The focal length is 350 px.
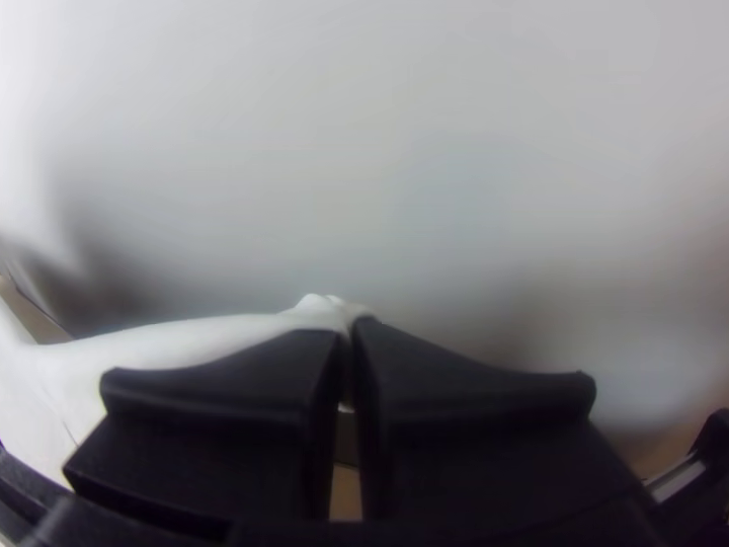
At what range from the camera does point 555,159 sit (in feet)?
0.57

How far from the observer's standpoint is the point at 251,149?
0.709ft

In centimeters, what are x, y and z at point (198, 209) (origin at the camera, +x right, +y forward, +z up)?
(-13.7, 26.2, 5.1)

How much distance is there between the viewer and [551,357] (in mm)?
279

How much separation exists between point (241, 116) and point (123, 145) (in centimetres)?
13.8

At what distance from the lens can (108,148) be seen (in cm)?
24.4

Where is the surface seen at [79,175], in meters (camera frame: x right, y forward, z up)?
(-0.316, 0.278, 0.098)

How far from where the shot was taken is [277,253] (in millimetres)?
270

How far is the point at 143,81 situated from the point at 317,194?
168mm

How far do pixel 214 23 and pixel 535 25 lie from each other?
191 millimetres

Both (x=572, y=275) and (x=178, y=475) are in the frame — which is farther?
(x=572, y=275)

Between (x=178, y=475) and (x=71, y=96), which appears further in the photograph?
(x=71, y=96)

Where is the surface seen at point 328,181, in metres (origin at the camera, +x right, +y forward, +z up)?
(-0.023, 0.220, 0.059)

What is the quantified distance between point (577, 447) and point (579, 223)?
201 millimetres

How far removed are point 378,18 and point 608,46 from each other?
5.13 inches

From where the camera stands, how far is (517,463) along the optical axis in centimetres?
3.6

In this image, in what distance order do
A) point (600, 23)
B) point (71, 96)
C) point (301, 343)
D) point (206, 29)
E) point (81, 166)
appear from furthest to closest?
point (81, 166)
point (71, 96)
point (206, 29)
point (600, 23)
point (301, 343)

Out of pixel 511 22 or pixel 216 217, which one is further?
pixel 216 217

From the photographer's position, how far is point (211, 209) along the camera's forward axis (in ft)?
0.85

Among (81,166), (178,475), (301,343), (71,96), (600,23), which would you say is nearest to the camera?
(178,475)

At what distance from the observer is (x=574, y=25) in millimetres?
122

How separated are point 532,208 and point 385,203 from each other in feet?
0.31

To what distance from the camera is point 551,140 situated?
0.17 metres
